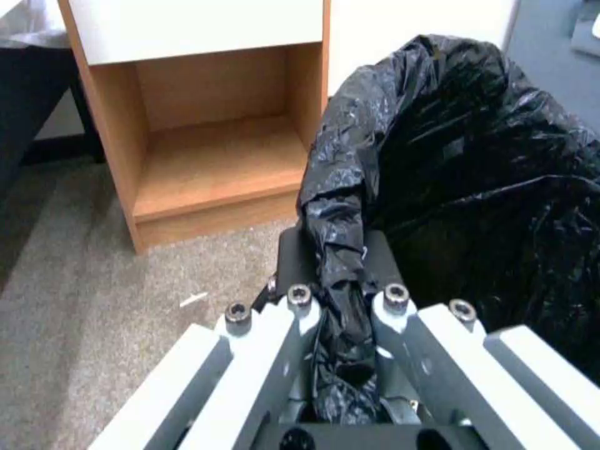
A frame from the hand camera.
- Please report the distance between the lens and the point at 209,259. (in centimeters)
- 58.9 centimeters
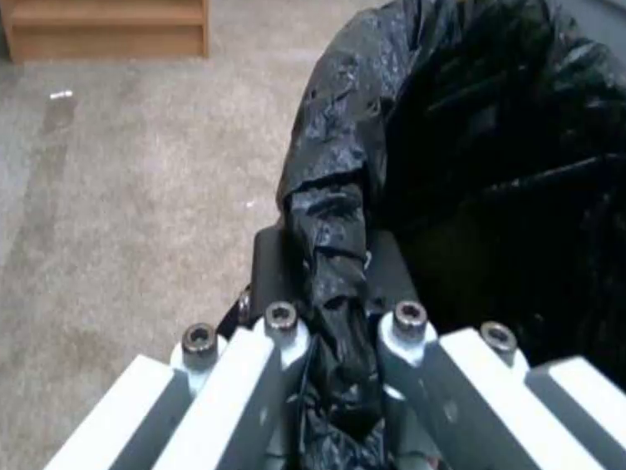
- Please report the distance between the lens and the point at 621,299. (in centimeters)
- 20.8 centimeters
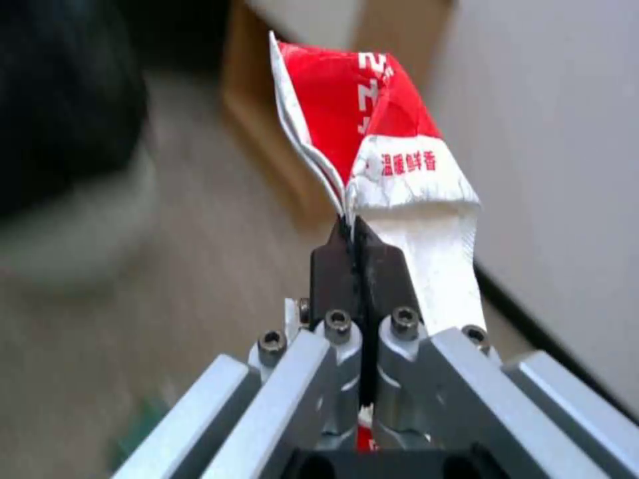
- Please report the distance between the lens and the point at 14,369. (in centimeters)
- 36.7 centimeters
